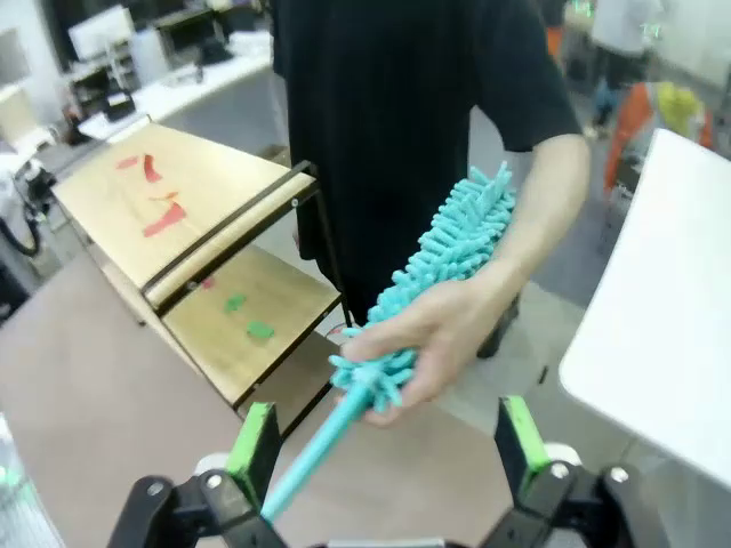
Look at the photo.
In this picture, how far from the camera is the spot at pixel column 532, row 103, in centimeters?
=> 43.3
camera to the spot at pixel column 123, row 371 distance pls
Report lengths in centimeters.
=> 67.7
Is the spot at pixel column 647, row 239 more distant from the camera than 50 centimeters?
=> yep
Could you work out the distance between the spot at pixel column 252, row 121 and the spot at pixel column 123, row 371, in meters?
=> 2.996
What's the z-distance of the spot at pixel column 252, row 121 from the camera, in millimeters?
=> 3210
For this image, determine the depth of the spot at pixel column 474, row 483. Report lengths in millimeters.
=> 501
